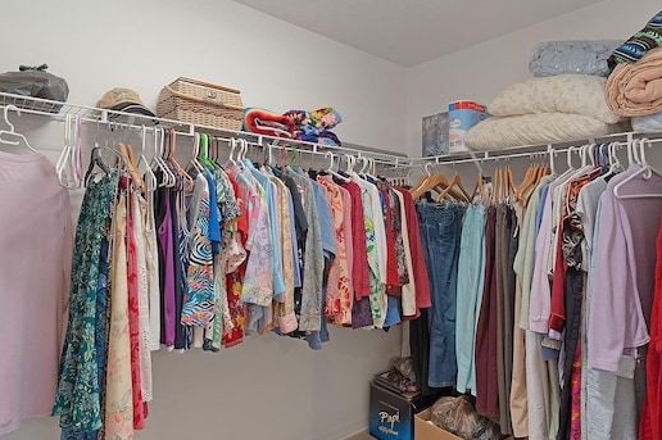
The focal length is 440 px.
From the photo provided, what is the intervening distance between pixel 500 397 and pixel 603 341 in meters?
0.66

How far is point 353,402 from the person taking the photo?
2.81m

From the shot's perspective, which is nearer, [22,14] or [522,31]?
[22,14]

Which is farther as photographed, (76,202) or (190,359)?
(190,359)

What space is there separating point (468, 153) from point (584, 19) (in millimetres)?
883

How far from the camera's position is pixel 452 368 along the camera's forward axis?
91.2 inches

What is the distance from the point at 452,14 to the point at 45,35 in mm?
1916

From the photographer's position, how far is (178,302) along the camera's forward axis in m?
1.59

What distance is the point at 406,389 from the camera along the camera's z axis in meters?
2.69

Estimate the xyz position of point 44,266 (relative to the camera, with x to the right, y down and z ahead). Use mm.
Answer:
(-996, 161, 1534)

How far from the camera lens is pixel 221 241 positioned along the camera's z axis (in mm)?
1647

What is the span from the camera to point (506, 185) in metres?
2.24

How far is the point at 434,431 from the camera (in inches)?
92.0

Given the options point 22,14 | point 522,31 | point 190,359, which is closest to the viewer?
point 22,14

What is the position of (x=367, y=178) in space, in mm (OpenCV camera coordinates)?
(186, -208, 2216)

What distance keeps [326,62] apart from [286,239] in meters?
1.38

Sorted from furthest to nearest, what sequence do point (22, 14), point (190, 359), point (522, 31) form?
point (522, 31) → point (190, 359) → point (22, 14)

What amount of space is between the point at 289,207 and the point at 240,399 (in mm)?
1138

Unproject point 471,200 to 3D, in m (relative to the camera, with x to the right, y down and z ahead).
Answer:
(0.80, -0.11, 2.48)

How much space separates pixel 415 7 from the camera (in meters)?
2.28

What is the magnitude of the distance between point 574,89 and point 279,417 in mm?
2212

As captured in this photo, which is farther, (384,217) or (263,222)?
(384,217)

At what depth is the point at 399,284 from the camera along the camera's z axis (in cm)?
208
